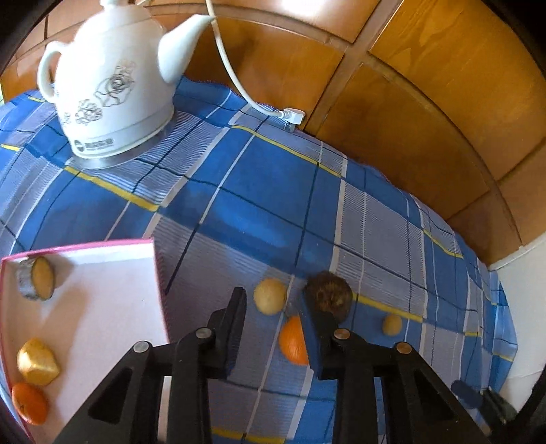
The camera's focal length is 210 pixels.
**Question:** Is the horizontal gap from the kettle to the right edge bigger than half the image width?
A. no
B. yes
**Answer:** B

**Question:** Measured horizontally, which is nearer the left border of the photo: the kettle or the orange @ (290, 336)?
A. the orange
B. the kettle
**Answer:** B

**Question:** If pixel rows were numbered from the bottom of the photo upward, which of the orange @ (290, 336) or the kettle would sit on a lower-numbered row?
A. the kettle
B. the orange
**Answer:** B

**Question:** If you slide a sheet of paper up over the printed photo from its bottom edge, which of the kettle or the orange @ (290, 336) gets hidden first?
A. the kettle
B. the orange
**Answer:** B

